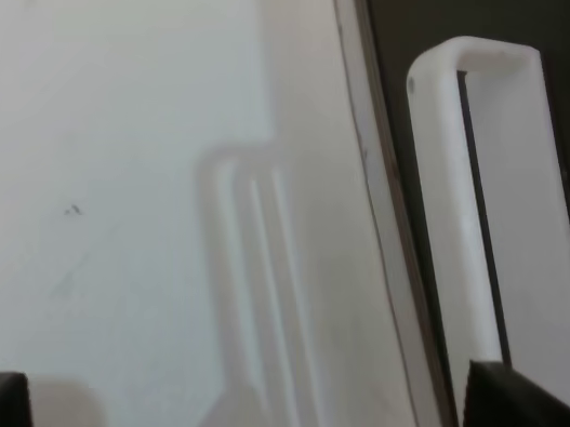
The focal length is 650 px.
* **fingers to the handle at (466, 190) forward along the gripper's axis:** 2.3 centimeters.
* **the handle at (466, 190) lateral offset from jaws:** Right by 4.2 centimeters.
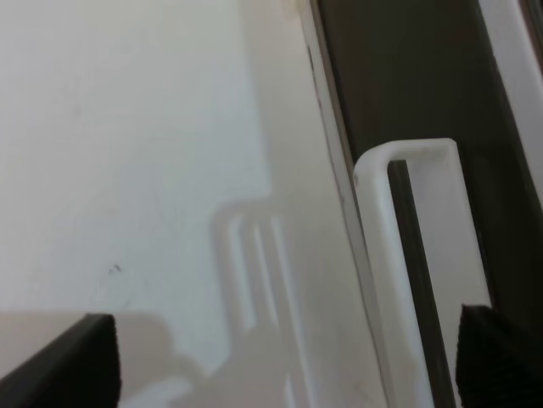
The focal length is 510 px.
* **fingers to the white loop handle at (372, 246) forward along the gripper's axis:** 2.4 centimeters.
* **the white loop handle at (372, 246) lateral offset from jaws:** Right by 2.3 centimeters.
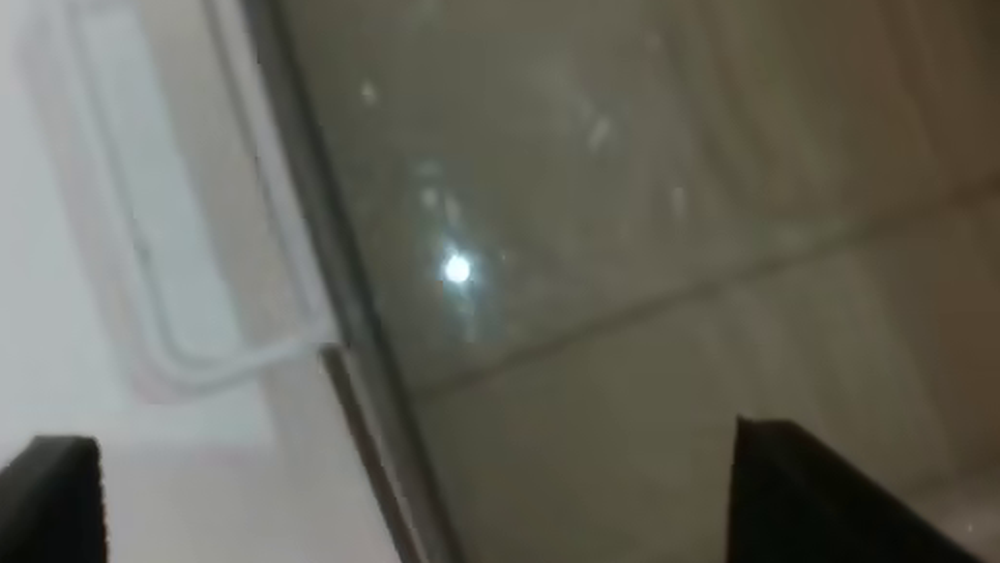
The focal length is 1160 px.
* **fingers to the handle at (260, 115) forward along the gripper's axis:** 16.4 centimeters.
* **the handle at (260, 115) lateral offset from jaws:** Left by 3.2 centimeters.
